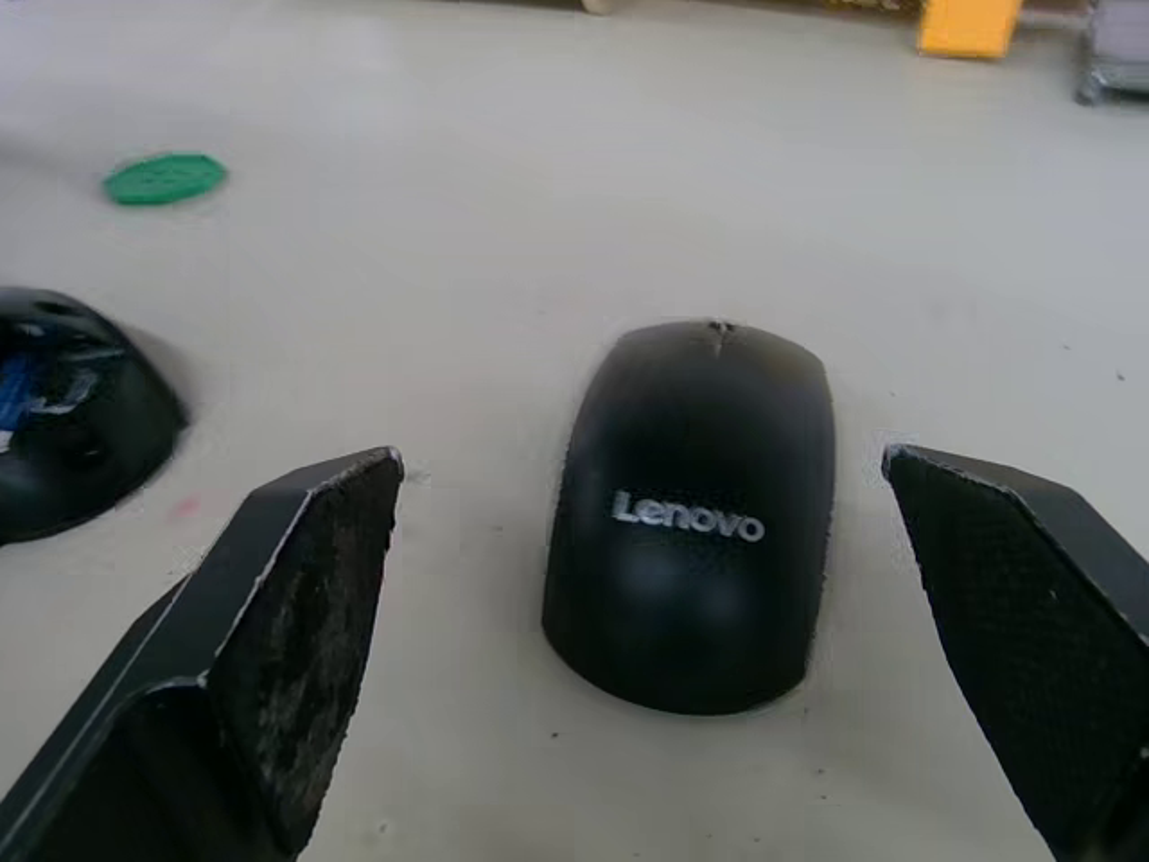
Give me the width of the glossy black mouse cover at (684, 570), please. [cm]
Edge to edge, the glossy black mouse cover at (684, 570) spans 5.6 centimeters.
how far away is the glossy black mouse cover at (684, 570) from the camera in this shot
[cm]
From the viewpoint of this photo, the glossy black mouse cover at (684, 570) is 13.0 centimeters away.
